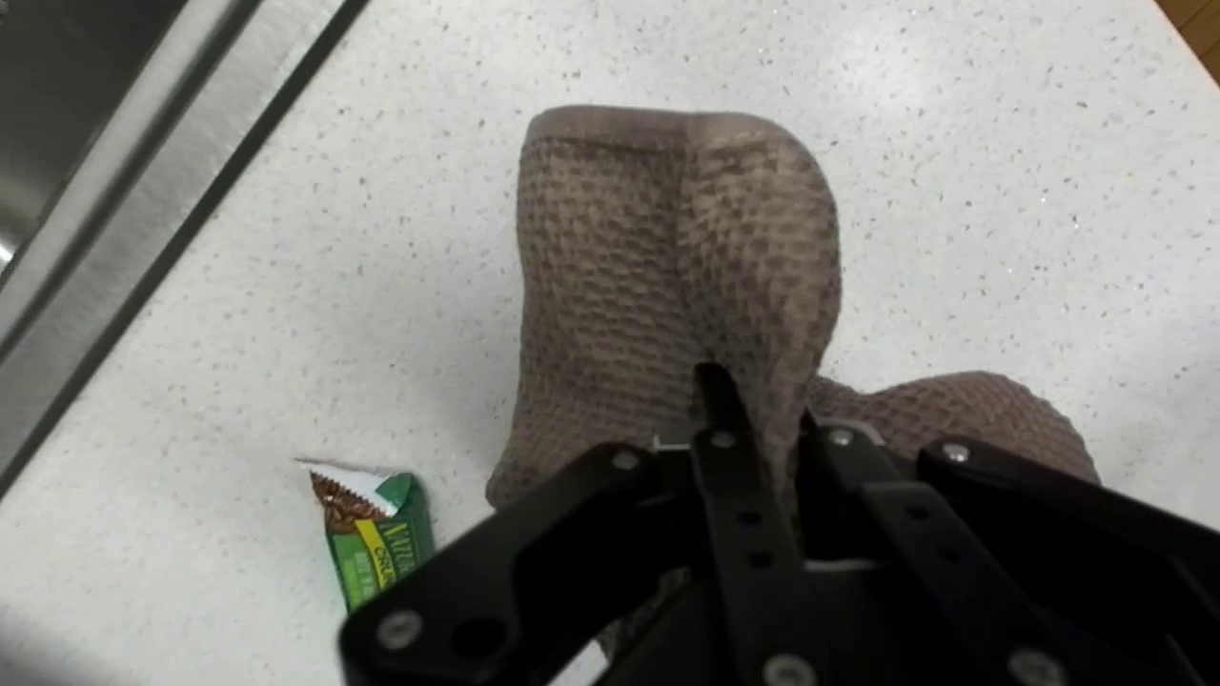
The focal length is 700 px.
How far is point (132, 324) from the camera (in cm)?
30.1
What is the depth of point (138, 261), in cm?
28.8
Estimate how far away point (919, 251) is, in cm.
29.0
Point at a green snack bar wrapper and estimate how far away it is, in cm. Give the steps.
Pixel: (375, 506)
Opposite edges: (326, 535), (425, 502)
Apparent size = √((425 - 326)² + (535 - 502)²) = 104 px
Actual size ≈ 4.5 cm
Distance from the camera = focal length · actual size / apparent size = 700 · 4.5 / 104 = 30.3 cm
